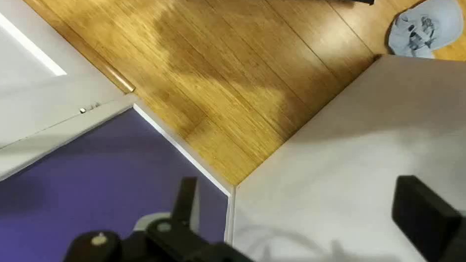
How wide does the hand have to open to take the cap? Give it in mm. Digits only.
120
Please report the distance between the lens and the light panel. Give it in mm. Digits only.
645
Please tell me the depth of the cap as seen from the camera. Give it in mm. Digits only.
868
